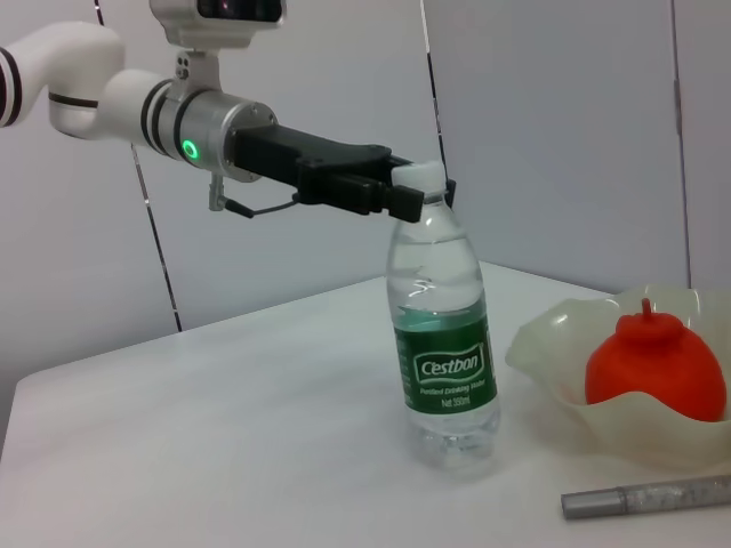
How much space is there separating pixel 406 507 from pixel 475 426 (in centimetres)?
6.6

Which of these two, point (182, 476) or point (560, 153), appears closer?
point (182, 476)

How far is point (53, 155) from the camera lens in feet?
2.613

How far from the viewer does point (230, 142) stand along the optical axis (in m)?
0.450

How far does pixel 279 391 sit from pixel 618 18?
463mm

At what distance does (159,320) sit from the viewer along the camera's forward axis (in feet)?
2.876

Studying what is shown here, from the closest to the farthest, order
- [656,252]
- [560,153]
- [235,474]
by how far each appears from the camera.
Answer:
[235,474], [656,252], [560,153]

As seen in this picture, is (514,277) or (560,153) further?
(514,277)

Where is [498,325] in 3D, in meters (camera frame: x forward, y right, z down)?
(0.704, 0.127, 0.051)

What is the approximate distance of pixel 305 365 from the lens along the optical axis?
0.689 metres

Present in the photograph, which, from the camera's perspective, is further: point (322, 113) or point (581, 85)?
point (322, 113)

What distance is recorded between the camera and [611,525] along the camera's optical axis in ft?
1.209

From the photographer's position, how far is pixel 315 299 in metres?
0.921

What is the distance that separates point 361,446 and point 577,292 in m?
0.360

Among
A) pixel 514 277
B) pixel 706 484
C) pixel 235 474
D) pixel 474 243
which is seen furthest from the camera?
pixel 474 243

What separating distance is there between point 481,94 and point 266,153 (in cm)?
49.6

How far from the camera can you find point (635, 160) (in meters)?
0.666

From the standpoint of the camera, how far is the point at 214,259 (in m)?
0.887

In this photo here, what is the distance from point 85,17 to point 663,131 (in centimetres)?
62.3

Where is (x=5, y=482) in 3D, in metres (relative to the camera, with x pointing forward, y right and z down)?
(0.550, -0.290, 0.163)

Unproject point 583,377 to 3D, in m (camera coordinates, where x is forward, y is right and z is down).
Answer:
(0.514, 0.155, 0.075)

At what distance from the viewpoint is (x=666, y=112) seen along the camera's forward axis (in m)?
0.619

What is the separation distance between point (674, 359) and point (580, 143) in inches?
13.68
